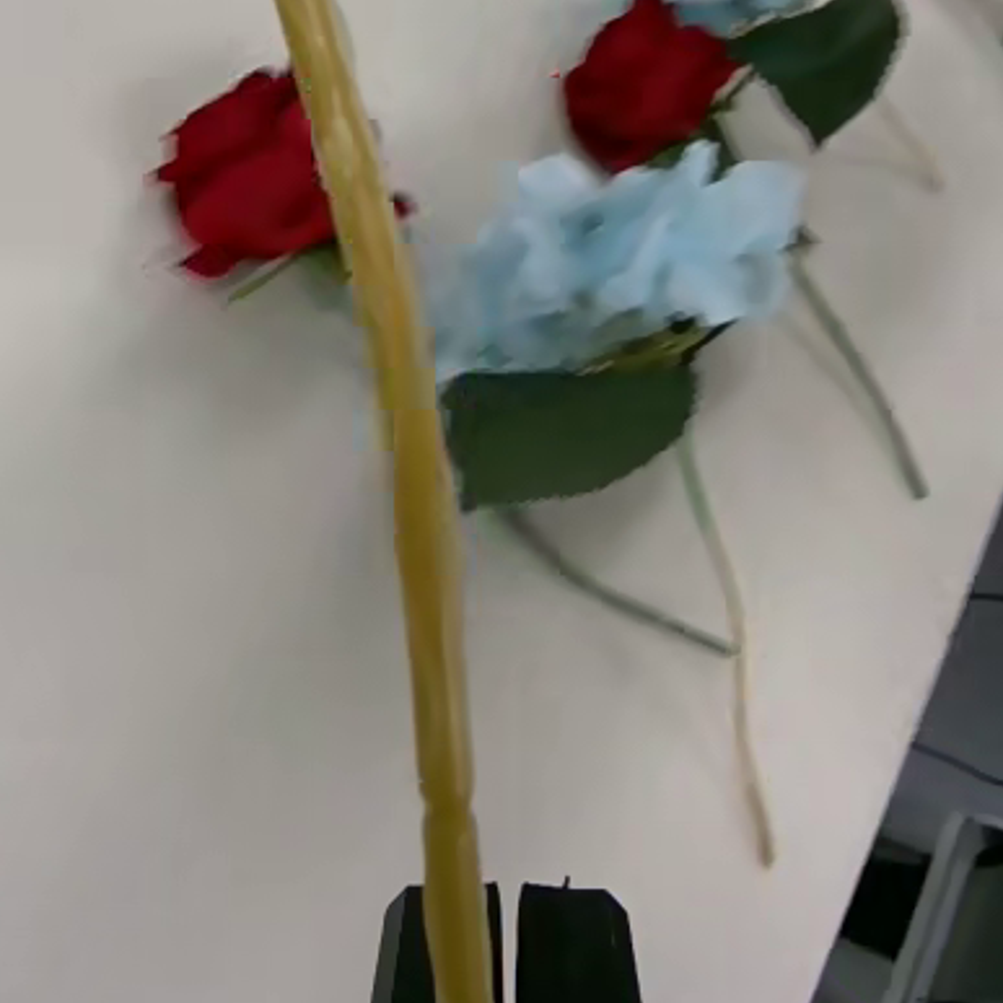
Width across the red flower @ 641,84, please. In centimetres, please. Number only. 6.4
